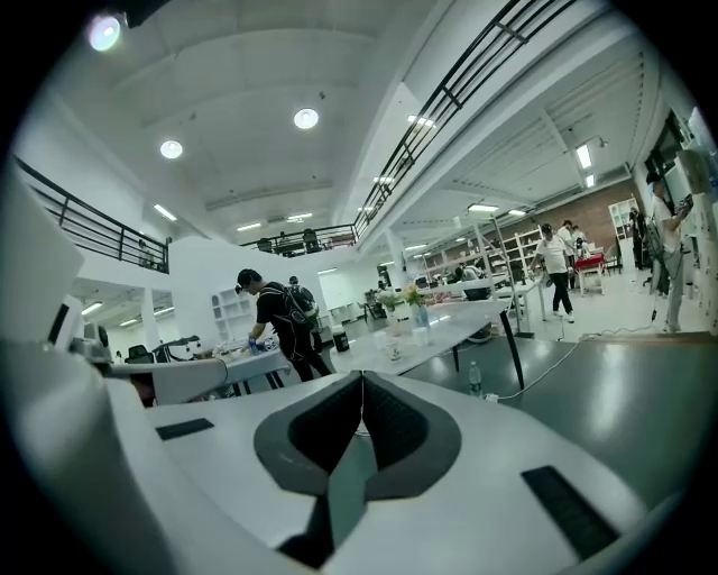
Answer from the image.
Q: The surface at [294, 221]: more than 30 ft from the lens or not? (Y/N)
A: N
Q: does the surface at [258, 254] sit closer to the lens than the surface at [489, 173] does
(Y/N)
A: N
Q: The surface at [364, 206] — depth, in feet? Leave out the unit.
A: 16.2
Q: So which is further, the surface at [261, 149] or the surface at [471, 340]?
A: surface at [261, 149]
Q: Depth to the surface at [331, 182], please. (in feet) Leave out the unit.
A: 19.2
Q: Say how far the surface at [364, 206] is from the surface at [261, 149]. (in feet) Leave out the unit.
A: 11.2
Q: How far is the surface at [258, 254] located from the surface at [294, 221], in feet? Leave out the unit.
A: 9.8
